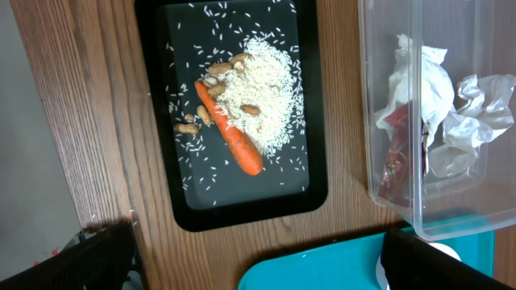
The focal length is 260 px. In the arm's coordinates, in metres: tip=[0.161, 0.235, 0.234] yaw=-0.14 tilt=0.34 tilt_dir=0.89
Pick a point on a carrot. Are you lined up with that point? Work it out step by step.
Carrot: pixel (246, 154)
Spot straight below the gripper: (223, 142)
Offset right in the image ≈ 0.026 m
Offset up in the image ≈ -0.012 m
Image right, in the arm's axes = (cos(yaw), sin(yaw)) = (cos(-0.14), sin(-0.14)) = (0.990, -0.140)
Image up, in the arm's axes = (-sin(yaw), cos(yaw)) = (0.140, 0.990)
Move = offset right · image right + offset up · image up = 0.026 · (0.990, -0.140) + (-0.012) · (0.140, 0.990) = (0.024, -0.016) m
New position = tip + move = (0.161, 0.235) + (0.024, -0.016) = (0.185, 0.219) m
Length of the move = √(0.024² + (-0.016)²) = 0.029 m
Lined up (within 0.02 m)? 0.029 ≥ 0.02, so no
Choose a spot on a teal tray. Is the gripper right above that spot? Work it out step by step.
Teal tray: pixel (335, 266)
Spot straight below the gripper: (223, 142)
Offset right in the image ≈ 0.165 m
Offset up in the image ≈ -0.191 m
Image right, in the arm's axes = (cos(yaw), sin(yaw)) = (cos(-0.14), sin(-0.14)) = (0.990, -0.140)
Image up, in the arm's axes = (-sin(yaw), cos(yaw)) = (0.140, 0.990)
Move = offset right · image right + offset up · image up = 0.165 · (0.990, -0.140) + (-0.191) · (0.140, 0.990) = (0.137, -0.212) m
New position = tip + move = (0.161, 0.235) + (0.137, -0.212) = (0.298, 0.023) m
Length of the move = √(0.137² + (-0.212)²) = 0.252 m
Lined up (within 0.02 m)? 0.252 ≥ 0.02, so no
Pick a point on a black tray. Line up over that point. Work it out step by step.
Black tray: pixel (287, 192)
Spot straight below the gripper: (223, 142)
Offset right in the image ≈ 0.086 m
Offset up in the image ≈ -0.071 m
Image right, in the arm's axes = (cos(yaw), sin(yaw)) = (cos(-0.14), sin(-0.14)) = (0.990, -0.140)
Image up, in the arm's axes = (-sin(yaw), cos(yaw)) = (0.140, 0.990)
Move = offset right · image right + offset up · image up = 0.086 · (0.990, -0.140) + (-0.071) · (0.140, 0.990) = (0.075, -0.082) m
New position = tip + move = (0.161, 0.235) + (0.075, -0.082) = (0.236, 0.153) m
Length of the move = √(0.075² + (-0.082)²) = 0.111 m
Lined up to begin with (within 0.02 m)? 0.111 ≥ 0.02, so no
